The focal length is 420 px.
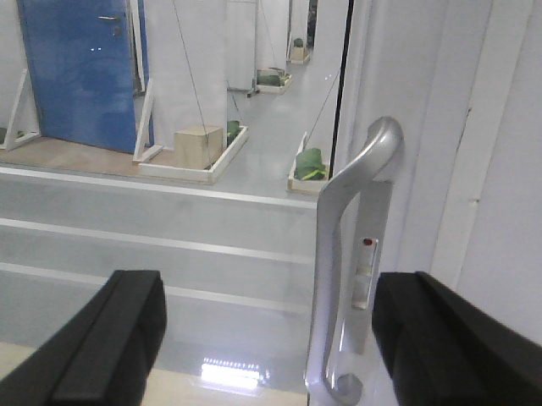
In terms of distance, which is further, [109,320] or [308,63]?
[308,63]

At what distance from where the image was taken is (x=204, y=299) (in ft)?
1.530

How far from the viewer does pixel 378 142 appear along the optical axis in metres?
0.344

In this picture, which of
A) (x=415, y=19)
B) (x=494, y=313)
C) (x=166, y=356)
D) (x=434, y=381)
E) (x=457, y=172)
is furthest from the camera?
(x=166, y=356)

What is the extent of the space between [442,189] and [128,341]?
348mm

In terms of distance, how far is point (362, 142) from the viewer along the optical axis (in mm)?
373

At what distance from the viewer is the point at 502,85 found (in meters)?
0.342

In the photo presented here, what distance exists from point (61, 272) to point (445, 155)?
1.411 feet

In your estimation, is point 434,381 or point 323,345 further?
point 323,345

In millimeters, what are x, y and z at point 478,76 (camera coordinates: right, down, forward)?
(169, -92, 342)

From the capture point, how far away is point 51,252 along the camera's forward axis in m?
0.484

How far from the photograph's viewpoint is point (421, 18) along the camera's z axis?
1.086ft

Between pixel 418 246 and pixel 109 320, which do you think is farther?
pixel 418 246

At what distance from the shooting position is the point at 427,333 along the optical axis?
0.302 ft

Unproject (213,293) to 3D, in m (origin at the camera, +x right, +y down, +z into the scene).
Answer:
(-0.062, 0.115, 0.465)

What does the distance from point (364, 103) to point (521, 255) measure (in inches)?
8.14

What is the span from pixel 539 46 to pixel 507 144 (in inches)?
3.13

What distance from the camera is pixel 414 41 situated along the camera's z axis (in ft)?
1.108

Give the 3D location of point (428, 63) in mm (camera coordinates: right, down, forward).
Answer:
(128, -102, 342)

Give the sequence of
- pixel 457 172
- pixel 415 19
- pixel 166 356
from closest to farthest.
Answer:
1. pixel 415 19
2. pixel 457 172
3. pixel 166 356

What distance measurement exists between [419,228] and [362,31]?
186mm

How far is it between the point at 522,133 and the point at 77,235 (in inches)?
17.99

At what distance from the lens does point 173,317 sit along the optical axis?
0.475 meters
